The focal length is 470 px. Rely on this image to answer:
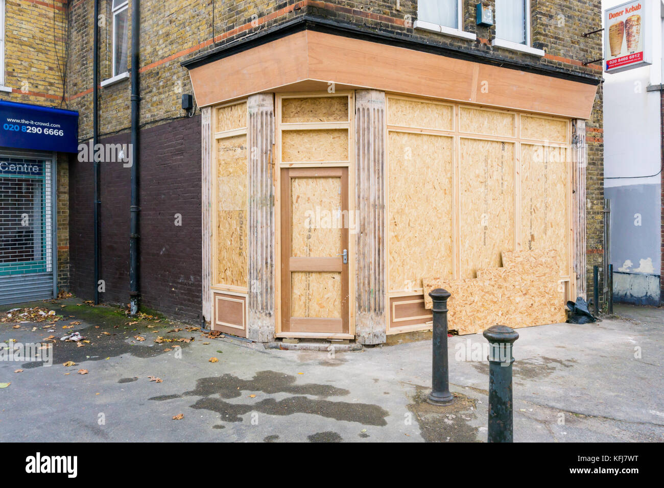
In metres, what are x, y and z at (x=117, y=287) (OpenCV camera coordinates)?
(-4.73, 0.96, 10.42)

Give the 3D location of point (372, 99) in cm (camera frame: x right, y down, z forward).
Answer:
(60, -215, 704)

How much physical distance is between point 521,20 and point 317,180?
538cm

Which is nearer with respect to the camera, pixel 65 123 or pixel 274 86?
pixel 274 86

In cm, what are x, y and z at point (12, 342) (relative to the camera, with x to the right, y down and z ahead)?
(-508, 156, 753)

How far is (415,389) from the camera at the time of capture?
534 cm

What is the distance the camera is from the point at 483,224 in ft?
27.4

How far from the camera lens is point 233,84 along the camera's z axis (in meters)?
7.45

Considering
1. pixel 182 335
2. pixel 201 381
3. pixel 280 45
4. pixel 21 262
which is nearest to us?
pixel 201 381

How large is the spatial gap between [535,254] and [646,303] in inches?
170

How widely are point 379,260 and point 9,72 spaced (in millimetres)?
9943

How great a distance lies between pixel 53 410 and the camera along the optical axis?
188 inches

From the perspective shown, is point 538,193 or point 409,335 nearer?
point 409,335

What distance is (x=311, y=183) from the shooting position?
23.7 feet

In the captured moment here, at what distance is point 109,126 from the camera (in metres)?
10.7

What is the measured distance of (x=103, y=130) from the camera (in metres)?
10.8

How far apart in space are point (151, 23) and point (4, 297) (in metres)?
6.96

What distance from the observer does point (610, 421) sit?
451cm

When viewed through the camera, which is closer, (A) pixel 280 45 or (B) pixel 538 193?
(A) pixel 280 45

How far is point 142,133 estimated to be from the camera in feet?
31.4

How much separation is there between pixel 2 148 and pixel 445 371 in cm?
1090

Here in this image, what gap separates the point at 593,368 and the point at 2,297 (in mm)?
11822
